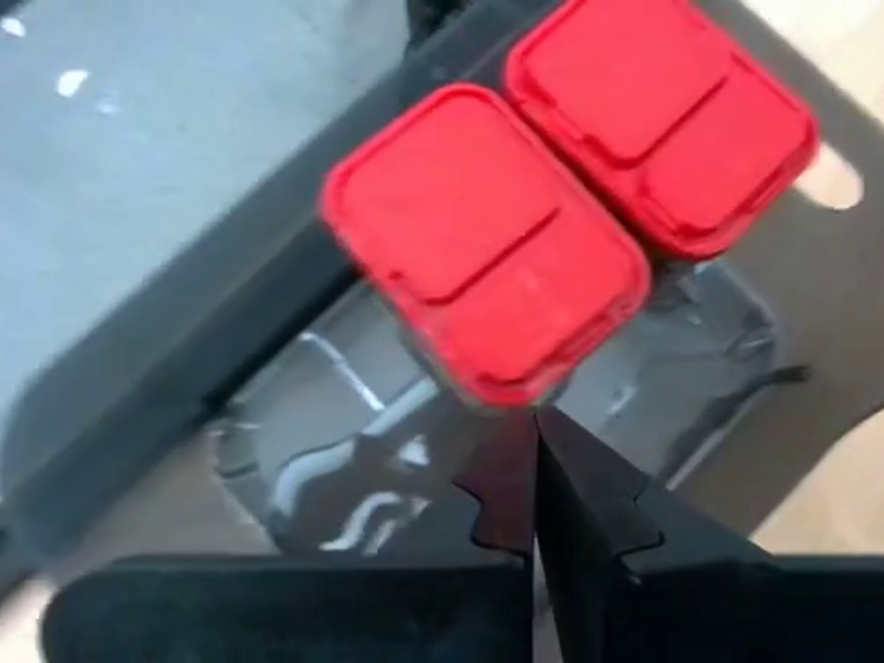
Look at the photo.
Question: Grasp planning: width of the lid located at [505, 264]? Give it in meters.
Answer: ~0.061 m

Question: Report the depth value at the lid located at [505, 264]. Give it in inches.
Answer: ~4.7 in

